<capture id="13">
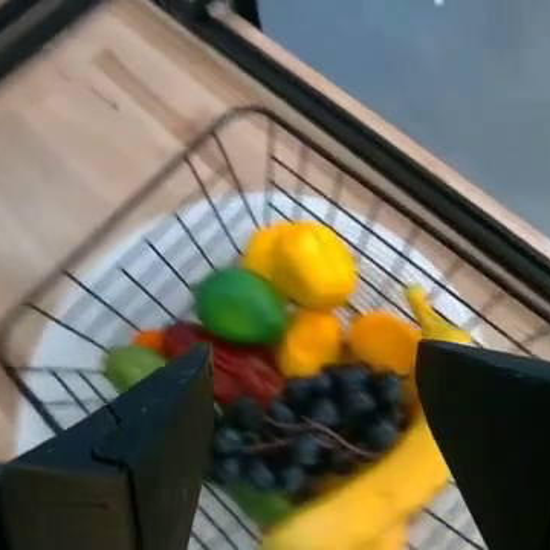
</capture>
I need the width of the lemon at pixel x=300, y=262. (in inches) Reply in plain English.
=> Best guess: 2.3 inches.
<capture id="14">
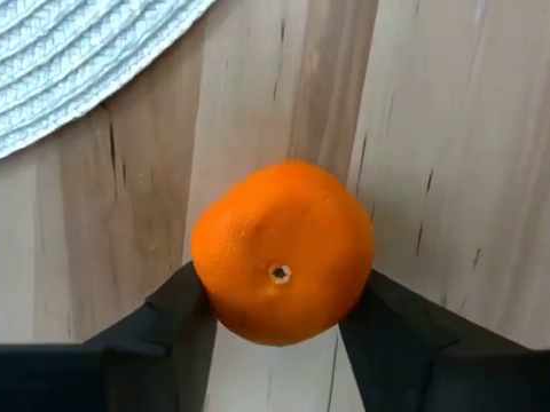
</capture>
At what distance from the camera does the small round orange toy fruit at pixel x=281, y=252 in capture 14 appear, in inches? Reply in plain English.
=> That's 3.1 inches.
